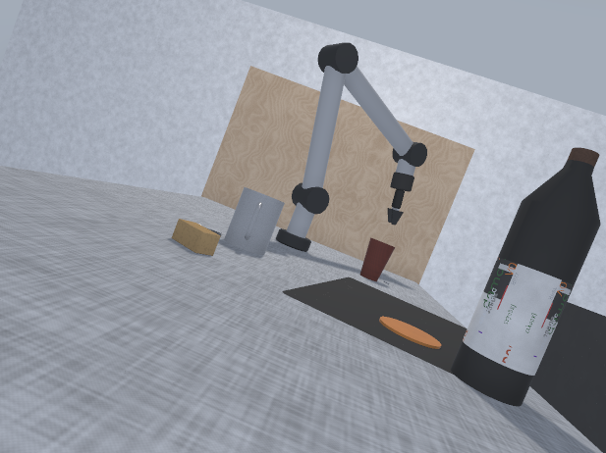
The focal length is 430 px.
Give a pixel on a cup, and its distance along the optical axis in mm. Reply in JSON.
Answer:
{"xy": [375, 259], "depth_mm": 1149}

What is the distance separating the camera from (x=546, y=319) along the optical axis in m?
0.480

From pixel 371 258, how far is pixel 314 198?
227 mm

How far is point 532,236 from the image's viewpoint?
1.607ft

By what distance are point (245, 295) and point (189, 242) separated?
0.182 meters

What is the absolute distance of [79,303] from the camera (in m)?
0.316

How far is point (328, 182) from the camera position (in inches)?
66.47

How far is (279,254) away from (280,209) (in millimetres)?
144

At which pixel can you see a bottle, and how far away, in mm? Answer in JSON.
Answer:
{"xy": [530, 282], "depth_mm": 482}

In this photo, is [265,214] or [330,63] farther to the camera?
[330,63]

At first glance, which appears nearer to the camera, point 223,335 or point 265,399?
point 265,399

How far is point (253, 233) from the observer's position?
83.6cm

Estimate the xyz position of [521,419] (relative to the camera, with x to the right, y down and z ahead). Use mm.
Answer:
(233, 206, 451)

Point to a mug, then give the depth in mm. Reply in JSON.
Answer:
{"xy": [253, 222], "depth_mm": 797}

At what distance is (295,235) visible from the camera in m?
1.183

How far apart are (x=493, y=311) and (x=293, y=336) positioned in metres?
0.247

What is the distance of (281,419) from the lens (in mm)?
264

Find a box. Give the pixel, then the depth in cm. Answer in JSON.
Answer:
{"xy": [195, 237], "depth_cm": 64.3}

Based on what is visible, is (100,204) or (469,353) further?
(100,204)

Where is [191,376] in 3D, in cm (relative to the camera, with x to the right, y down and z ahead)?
(-7.2, 9.6, 27.4)

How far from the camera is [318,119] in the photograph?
116.3 cm
